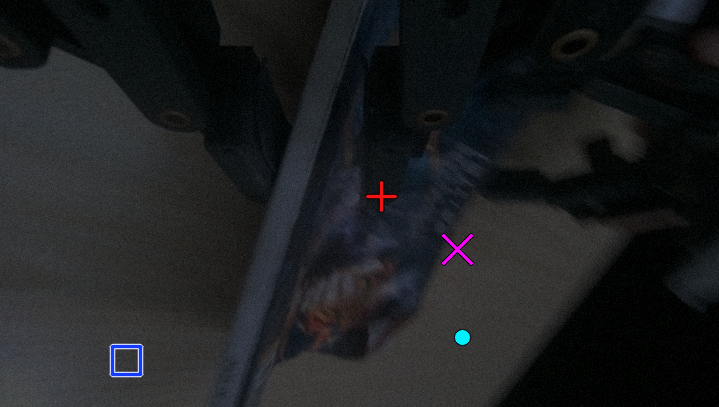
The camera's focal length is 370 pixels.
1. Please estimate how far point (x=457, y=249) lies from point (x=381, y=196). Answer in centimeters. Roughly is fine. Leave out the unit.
19
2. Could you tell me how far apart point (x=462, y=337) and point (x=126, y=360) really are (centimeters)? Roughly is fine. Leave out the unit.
27
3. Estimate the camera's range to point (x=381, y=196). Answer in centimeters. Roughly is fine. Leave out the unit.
10
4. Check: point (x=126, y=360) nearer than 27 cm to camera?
Yes.
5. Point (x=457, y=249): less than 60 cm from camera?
Yes.
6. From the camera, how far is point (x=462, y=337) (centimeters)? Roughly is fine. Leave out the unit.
35
